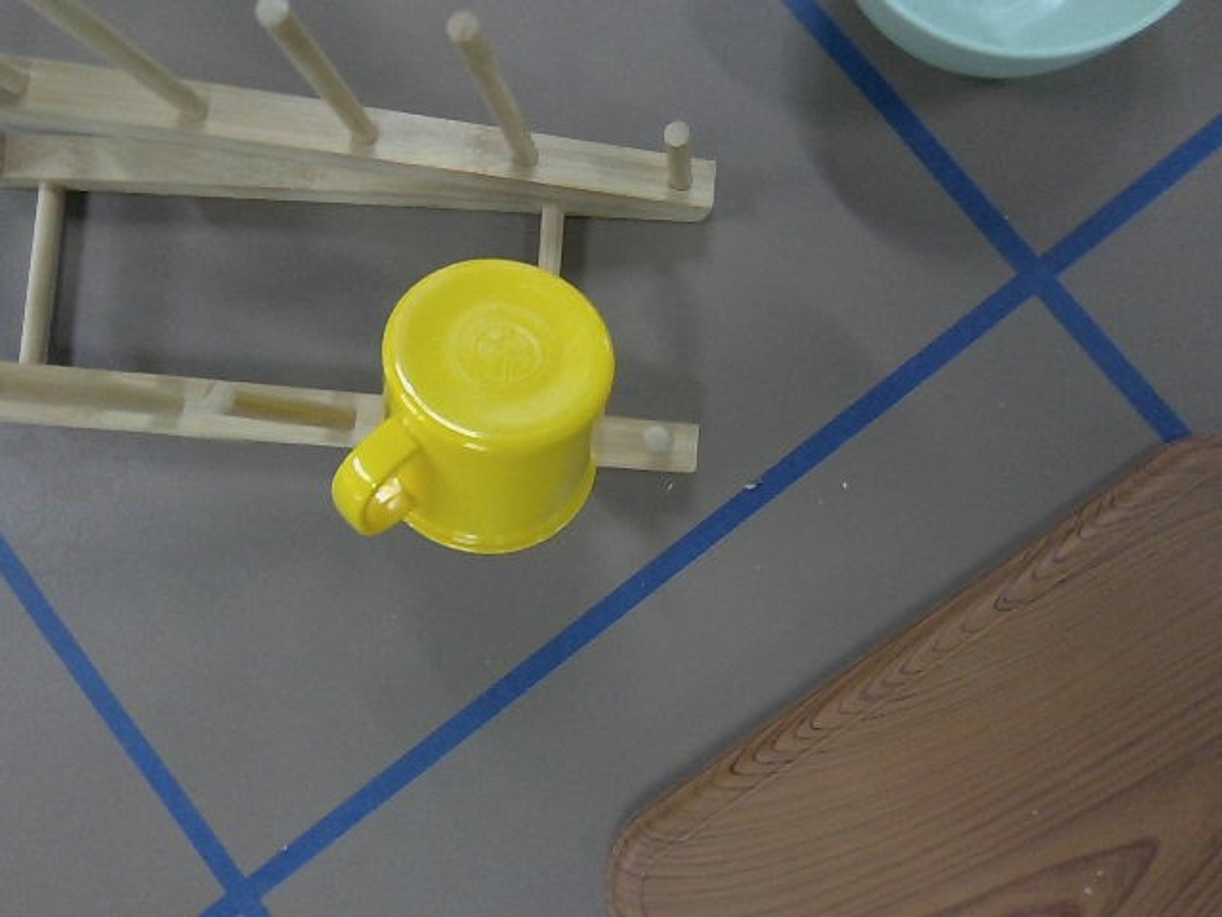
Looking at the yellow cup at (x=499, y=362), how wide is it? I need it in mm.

roughly 57 millimeters

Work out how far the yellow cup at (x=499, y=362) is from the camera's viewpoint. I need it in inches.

9.8 inches or so.

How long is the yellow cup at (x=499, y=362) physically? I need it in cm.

Estimated 9.3 centimeters.

